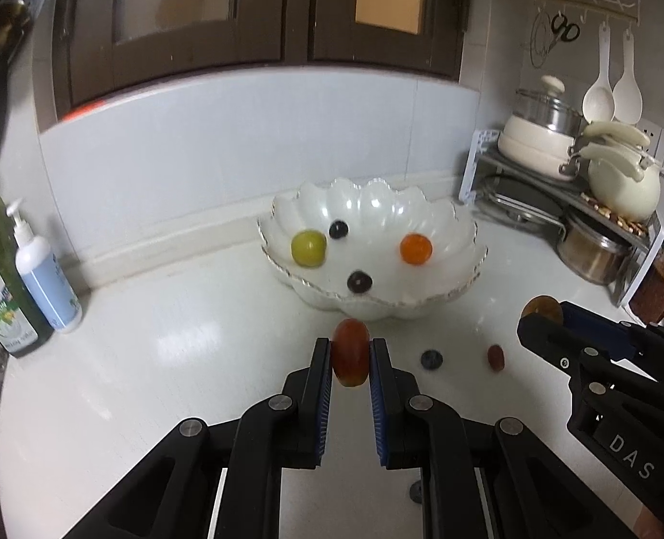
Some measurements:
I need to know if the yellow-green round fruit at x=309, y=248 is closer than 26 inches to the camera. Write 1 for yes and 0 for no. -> 1
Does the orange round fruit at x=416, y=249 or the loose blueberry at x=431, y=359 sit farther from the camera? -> orange round fruit
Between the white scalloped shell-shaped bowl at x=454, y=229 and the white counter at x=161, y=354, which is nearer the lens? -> white counter
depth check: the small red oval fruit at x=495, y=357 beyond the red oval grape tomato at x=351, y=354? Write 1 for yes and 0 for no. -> 1
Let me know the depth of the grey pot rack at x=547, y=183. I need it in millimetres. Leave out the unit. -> 389
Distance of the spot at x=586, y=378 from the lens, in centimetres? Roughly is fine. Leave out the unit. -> 7
